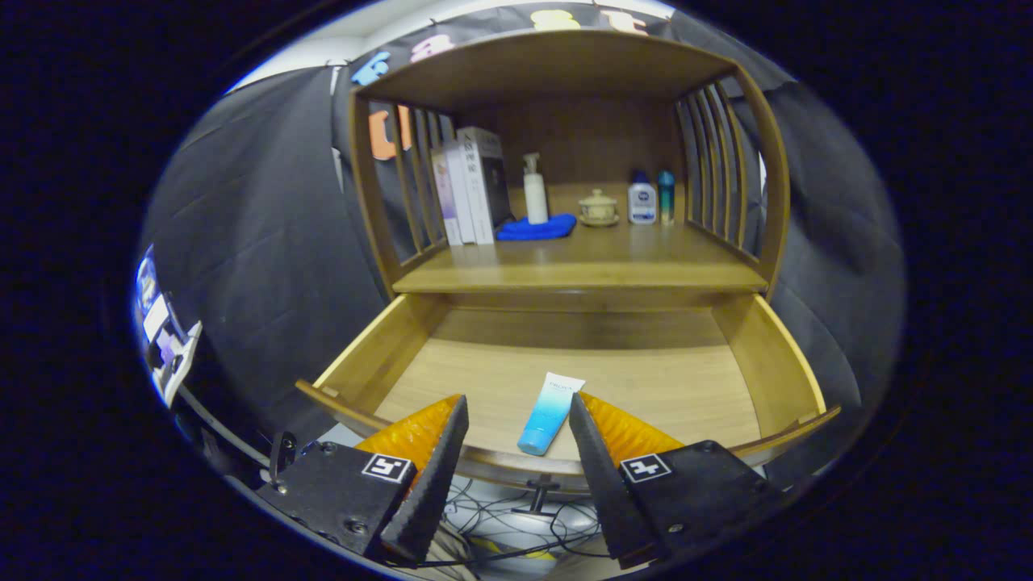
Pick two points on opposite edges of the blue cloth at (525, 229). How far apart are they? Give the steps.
Physical size ≈ 15.5 cm
Opposite edges: (499, 232), (574, 224)
Apparent size = √((574 − 499)² + (232 − 224)²) = 75 px
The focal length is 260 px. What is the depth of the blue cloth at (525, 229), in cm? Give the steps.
Distance = focal length × physical size / apparent size = 260 × 15.5 / 75 = 53.7 cm
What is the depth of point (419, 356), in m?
0.40
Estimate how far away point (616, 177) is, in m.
0.50
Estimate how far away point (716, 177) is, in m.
0.31
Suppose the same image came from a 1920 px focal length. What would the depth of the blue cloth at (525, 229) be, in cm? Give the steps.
Distance = focal length × physical size / apparent size = 1920 × 15.5 / 75 = 396.8 cm
